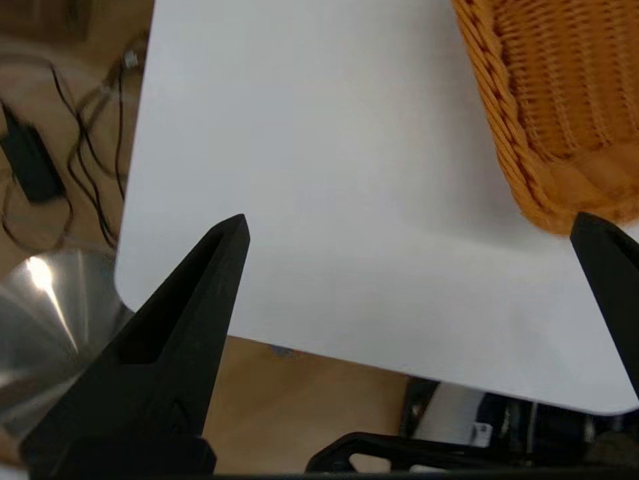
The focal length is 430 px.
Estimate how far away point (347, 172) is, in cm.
32.3
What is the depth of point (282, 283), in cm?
33.3
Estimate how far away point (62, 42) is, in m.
1.037
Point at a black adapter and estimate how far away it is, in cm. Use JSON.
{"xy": [28, 162], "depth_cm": 106.0}
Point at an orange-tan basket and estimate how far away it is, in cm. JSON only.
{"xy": [619, 99], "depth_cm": 30.6}
